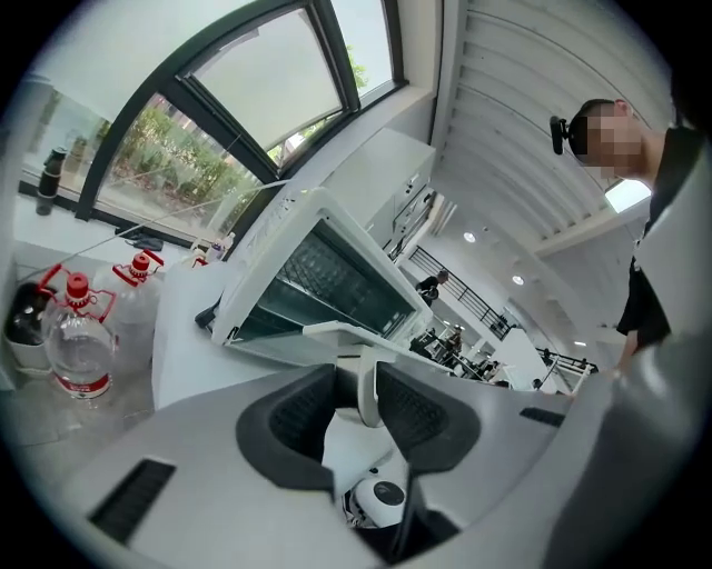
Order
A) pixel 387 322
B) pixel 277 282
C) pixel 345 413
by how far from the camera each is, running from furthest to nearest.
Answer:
1. pixel 387 322
2. pixel 277 282
3. pixel 345 413

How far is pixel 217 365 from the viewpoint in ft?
0.594

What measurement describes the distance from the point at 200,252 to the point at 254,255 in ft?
3.196

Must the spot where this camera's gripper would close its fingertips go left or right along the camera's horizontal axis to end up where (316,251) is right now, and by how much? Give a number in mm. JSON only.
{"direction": "left", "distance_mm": 63}

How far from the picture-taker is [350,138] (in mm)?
983

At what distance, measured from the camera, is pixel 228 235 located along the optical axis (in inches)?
38.65

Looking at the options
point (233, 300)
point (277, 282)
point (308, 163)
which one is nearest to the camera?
point (233, 300)

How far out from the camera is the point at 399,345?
40.3 centimetres

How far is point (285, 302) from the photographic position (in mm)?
249

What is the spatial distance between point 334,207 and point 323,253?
72 millimetres

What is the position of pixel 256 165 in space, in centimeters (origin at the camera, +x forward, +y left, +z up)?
(81.2, 59.5, 69.9)

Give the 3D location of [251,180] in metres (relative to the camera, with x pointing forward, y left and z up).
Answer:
(0.914, 0.680, 0.662)

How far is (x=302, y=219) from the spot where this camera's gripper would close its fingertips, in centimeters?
15.8

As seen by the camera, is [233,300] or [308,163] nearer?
[233,300]

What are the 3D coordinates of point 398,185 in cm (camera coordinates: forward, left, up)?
(86.1, -24.6, 54.1)

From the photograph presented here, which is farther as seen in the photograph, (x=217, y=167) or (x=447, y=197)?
(x=447, y=197)

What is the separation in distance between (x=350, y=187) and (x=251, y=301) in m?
0.937

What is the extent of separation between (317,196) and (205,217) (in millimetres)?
1212

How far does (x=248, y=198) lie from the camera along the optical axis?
1.011 metres

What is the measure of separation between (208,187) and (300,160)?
2.045 feet

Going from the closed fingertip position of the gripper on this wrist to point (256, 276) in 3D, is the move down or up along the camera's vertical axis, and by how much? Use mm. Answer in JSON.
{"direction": "up", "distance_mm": 59}

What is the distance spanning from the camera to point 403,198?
1008 mm

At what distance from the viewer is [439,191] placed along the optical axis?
2116 millimetres

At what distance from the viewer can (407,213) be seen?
128.6 cm

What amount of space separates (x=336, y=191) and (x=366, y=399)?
1.046 metres

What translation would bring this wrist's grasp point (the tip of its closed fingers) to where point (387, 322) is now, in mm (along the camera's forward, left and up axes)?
(293, -72, -51)

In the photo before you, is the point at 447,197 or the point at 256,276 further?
the point at 447,197
